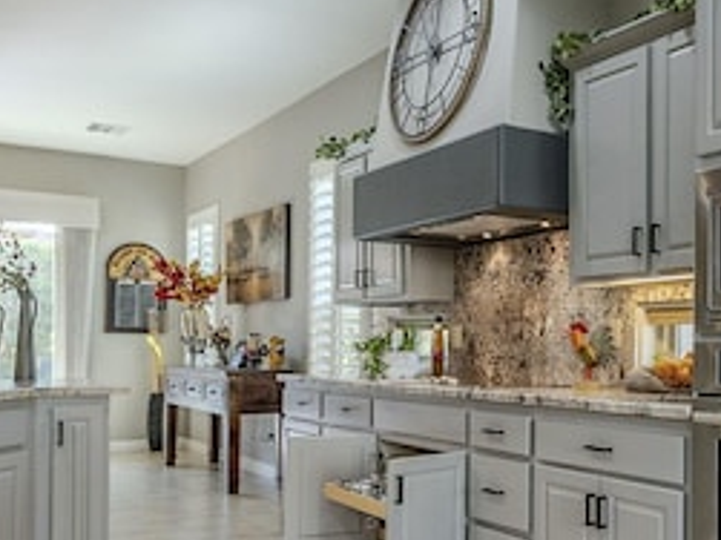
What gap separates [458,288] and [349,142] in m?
1.23

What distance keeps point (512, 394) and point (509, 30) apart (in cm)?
152

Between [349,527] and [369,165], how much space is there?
1.97 meters

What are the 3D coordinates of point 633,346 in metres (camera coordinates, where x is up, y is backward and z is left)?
(-0.30, -3.45, -1.10)

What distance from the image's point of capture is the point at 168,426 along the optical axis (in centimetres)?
813

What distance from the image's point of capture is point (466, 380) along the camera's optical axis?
4580 millimetres

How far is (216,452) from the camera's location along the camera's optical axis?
795cm

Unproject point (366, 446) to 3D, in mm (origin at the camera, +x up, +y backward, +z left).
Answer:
(-825, -4171, -40)

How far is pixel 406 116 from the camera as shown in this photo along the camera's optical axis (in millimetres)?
4404

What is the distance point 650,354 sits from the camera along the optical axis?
11.0 ft

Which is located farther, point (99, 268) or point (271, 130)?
point (99, 268)

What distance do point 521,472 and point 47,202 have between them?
696 cm

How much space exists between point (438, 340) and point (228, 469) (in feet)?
8.32

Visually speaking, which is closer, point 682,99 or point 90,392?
point 682,99

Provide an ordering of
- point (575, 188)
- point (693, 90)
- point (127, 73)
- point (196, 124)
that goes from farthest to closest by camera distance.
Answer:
point (196, 124)
point (127, 73)
point (575, 188)
point (693, 90)

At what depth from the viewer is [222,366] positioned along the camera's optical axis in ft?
24.7

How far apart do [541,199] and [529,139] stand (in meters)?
0.24

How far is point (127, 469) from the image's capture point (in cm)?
783

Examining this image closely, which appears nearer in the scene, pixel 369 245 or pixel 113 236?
pixel 369 245

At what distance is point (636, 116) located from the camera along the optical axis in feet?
10.1

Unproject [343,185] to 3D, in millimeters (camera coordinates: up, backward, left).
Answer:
(484, -5431, 67)

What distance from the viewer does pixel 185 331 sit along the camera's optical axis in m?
8.85

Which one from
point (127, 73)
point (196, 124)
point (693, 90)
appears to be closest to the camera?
point (693, 90)
